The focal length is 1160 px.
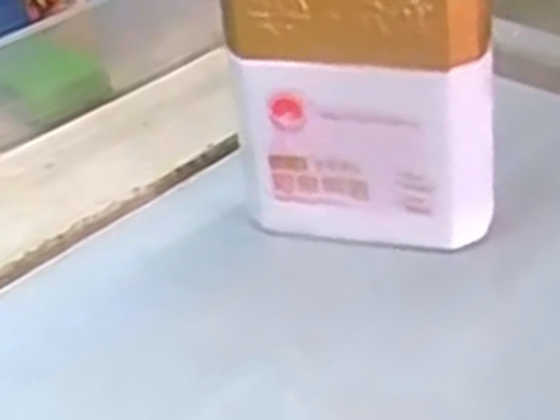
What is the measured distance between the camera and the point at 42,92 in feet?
2.067

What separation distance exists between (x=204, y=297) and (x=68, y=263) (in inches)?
2.49

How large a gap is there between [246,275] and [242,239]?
0.055 ft

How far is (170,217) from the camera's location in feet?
1.819

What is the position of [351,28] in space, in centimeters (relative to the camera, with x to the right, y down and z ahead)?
(2.9, -7.4, 47.2)

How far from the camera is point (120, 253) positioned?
534 millimetres

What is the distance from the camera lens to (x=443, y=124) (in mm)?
488

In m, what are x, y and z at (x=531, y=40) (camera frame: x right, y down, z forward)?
(0.144, -0.097, 0.664)

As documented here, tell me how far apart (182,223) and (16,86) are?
144 mm

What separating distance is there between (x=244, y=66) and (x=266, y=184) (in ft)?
0.189

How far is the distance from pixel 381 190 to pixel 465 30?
0.270 ft

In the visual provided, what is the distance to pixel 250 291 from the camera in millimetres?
537

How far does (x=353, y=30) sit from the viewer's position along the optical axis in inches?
18.61

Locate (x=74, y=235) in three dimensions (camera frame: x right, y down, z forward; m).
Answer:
(-0.097, 0.012, 0.549)

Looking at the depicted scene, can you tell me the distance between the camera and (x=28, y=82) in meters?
0.630

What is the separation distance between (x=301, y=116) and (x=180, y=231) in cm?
8.6

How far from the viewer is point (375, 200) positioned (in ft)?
1.686

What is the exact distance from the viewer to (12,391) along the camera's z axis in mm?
509
